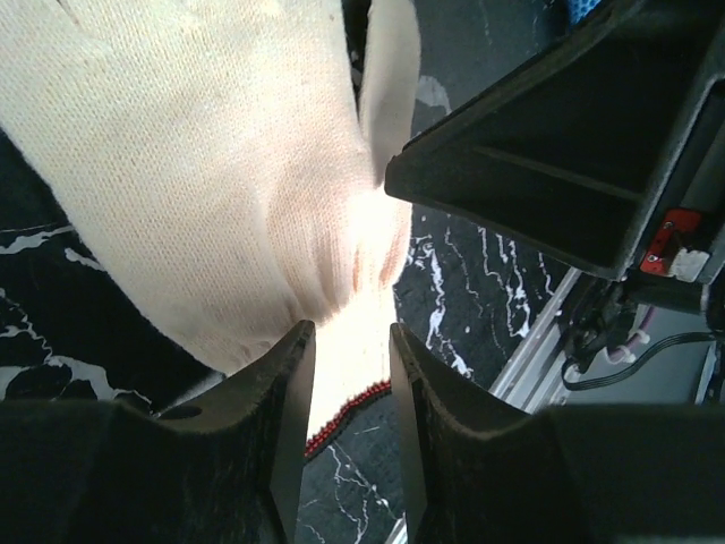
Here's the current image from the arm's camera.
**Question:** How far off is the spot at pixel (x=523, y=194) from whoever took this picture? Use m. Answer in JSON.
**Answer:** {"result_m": 0.13}

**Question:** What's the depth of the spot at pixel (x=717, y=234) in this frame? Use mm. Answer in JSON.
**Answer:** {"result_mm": 108}

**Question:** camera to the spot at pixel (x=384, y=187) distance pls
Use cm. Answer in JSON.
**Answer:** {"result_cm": 16}

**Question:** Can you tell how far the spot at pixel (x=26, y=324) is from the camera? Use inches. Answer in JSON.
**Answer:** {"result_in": 4}

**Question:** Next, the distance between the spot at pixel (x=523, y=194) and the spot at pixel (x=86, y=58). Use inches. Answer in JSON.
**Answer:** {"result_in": 5}

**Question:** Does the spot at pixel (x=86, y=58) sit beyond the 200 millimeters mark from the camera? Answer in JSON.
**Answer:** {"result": false}

